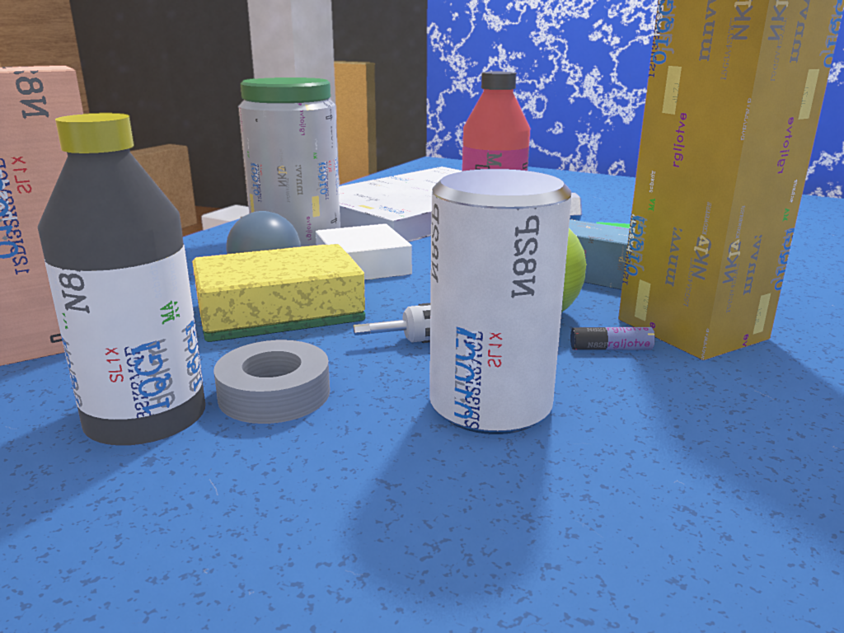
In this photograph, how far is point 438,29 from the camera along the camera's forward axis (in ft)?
3.31

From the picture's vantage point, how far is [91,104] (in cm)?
416.1

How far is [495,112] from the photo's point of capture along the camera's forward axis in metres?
0.59

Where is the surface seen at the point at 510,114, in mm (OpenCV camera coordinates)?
(75, -172, 588)

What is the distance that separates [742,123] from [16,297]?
42.3 centimetres

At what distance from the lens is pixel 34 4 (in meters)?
3.73

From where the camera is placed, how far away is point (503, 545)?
0.28 meters

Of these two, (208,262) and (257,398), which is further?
(208,262)

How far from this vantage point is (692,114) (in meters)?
0.40

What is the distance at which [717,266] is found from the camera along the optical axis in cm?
40.2

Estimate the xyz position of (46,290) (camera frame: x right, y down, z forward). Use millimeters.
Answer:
(-225, -16, 414)

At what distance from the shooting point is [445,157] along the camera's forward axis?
107.4cm

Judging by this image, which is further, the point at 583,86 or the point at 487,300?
the point at 583,86

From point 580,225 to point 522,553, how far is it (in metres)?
0.35

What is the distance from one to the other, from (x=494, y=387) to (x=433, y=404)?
4.2cm

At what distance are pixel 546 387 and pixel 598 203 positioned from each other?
19.44 inches

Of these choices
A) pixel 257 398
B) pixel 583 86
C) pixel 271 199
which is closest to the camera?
pixel 257 398
